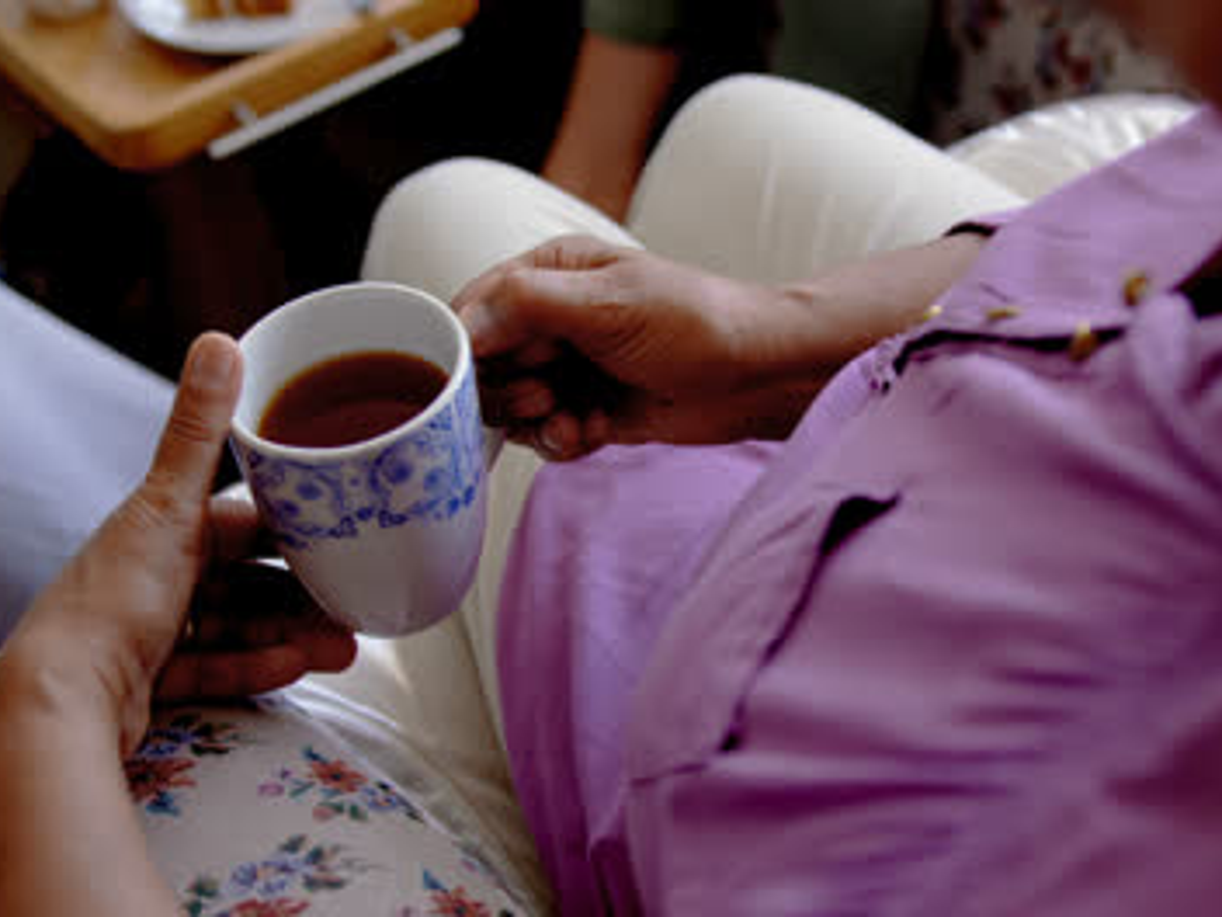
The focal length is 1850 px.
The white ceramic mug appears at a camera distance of 57 cm.
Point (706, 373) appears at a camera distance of 73 cm.
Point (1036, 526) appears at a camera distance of 51 cm.
